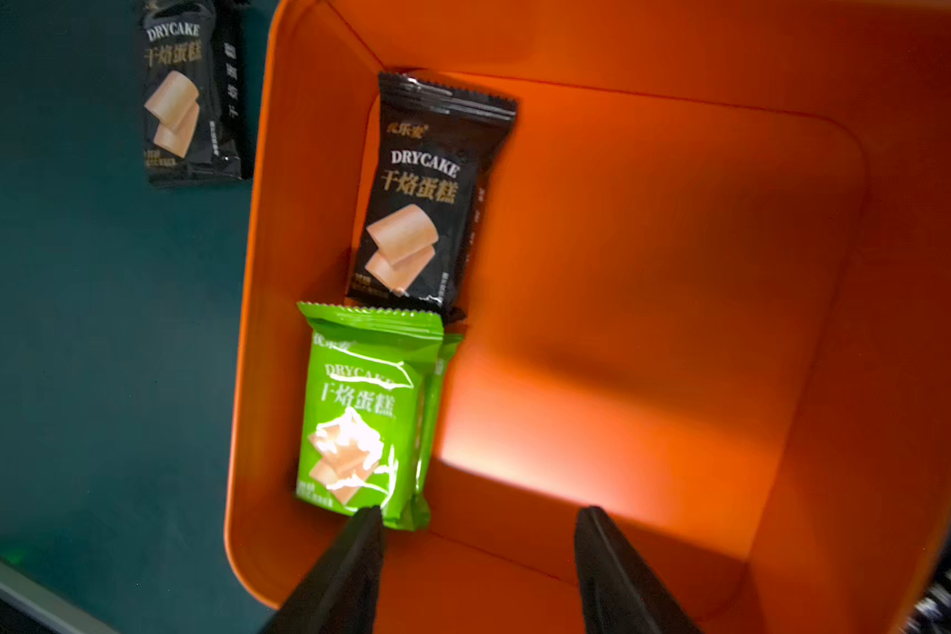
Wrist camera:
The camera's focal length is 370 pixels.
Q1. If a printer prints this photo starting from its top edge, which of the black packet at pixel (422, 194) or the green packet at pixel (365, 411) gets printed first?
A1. the black packet

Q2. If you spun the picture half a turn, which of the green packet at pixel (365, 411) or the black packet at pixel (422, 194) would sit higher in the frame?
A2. the green packet

